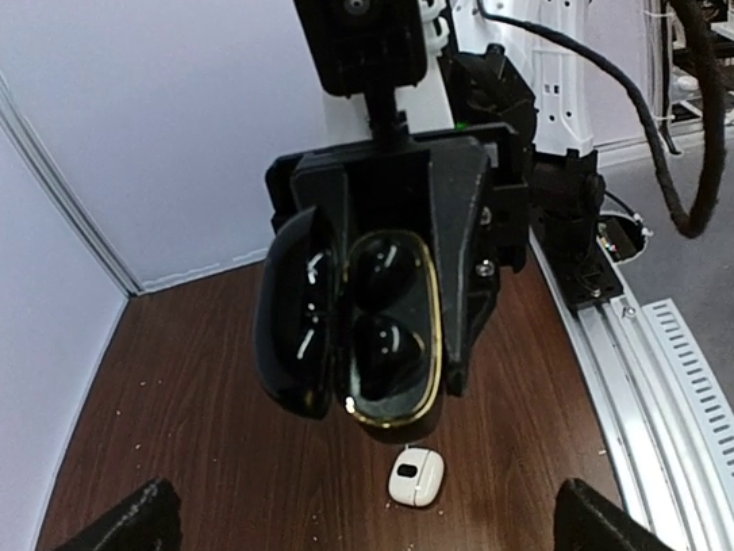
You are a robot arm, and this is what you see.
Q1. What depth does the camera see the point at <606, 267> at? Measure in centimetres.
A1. Roughly 48.1 cm from the viewpoint.

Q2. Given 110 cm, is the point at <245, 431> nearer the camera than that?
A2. yes

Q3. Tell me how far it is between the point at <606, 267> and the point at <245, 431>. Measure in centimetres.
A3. It's about 46.0 cm.

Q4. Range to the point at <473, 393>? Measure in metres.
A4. 0.439 m from the camera.

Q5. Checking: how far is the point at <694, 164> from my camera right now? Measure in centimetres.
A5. Its depth is about 56.0 cm.

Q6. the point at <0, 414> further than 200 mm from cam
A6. yes

